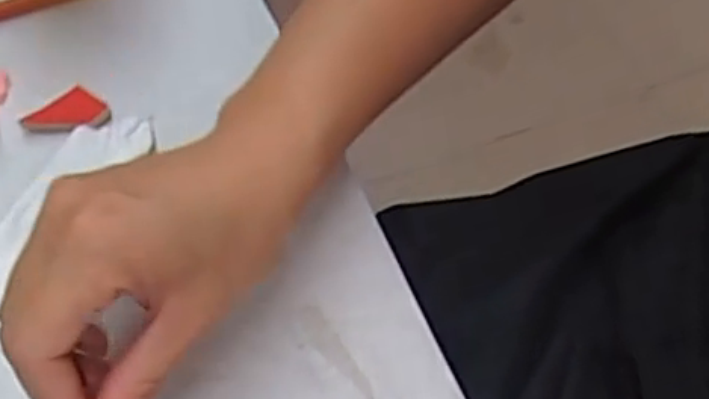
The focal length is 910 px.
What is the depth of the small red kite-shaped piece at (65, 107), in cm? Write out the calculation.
Edge pixels: (19, 120), (108, 106)
Physical span ≈ 3.8 cm
Span in the image = sqrt((108 - 19)^2 + (120 - 106)^2) = 90 px
Depth = focal length * physical span / span in the image = 910 * 3.8 / 90 = 38.4 cm
